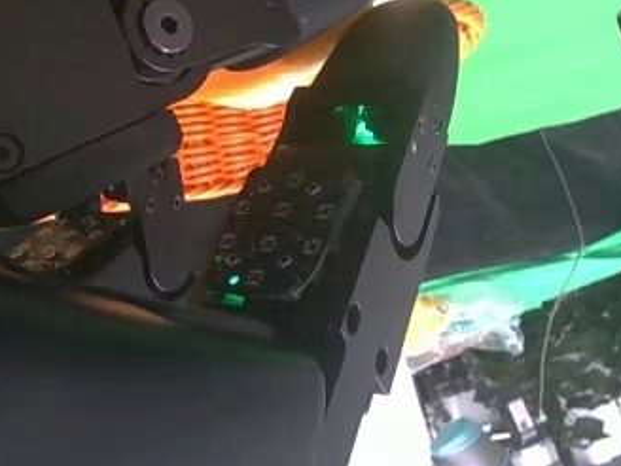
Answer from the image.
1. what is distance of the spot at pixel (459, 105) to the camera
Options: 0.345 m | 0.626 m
0.626 m
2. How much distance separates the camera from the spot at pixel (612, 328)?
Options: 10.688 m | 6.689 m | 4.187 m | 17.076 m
4.187 m
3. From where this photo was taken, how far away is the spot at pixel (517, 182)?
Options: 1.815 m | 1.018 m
1.018 m
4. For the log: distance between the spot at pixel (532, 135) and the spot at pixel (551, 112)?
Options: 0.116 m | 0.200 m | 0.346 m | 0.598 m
0.346 m
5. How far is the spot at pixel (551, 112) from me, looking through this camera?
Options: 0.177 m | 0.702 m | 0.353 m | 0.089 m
0.702 m
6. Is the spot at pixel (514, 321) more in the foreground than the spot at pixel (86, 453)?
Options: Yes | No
No
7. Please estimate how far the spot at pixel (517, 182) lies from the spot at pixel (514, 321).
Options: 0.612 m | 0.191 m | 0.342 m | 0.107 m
0.191 m
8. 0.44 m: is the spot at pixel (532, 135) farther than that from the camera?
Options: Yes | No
Yes
